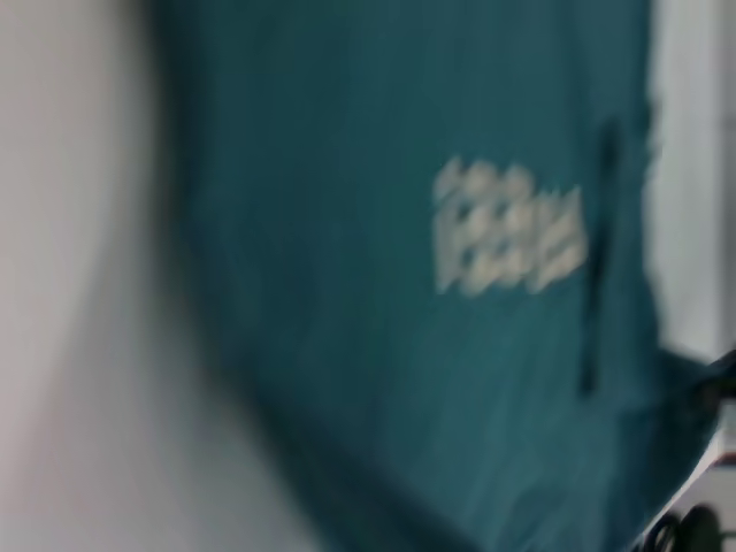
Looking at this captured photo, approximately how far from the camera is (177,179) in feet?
0.677

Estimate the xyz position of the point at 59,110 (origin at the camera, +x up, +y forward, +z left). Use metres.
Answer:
(0.043, 0.180, 0.077)

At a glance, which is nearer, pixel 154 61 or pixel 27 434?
pixel 27 434

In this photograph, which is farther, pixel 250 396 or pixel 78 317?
pixel 250 396

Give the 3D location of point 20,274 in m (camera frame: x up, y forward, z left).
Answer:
(0.002, 0.170, 0.082)

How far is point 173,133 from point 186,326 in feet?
0.186

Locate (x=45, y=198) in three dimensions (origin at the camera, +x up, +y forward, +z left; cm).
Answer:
(2.1, 17.6, 7.8)

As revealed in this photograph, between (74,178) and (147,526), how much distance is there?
0.097 m

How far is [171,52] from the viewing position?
20.4 centimetres

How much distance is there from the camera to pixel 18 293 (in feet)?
0.558

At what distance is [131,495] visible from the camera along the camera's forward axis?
0.193 m

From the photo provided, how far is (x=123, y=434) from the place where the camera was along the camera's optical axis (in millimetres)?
191

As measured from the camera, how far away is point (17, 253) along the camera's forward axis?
170 millimetres

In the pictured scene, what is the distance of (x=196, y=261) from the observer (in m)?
0.211

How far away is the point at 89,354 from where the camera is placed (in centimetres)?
18.4

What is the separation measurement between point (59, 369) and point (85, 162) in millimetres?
54

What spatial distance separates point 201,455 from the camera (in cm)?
21.3

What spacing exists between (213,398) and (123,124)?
0.085m
